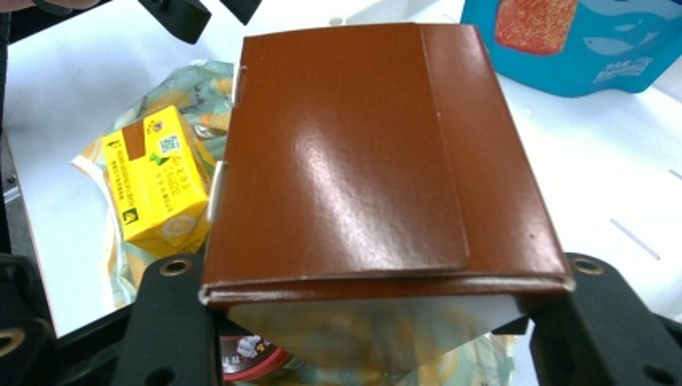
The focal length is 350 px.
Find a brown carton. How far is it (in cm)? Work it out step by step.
Location: (362, 151)
Endpoints: (219, 198), (541, 198)
Apparent span = 541 − 219 = 322 px
Actual span ≈ 6.3 cm
Distance = focal length × actual span ÷ apparent span = 350 × 6.3 ÷ 322 = 6.8 cm
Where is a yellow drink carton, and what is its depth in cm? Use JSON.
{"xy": [156, 172], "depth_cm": 16.3}
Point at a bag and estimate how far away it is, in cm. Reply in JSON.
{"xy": [180, 92], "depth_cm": 26.8}
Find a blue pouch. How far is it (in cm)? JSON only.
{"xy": [579, 41], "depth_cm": 24.8}
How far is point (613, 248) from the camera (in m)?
0.229
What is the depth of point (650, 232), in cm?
23.1
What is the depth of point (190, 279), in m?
0.074
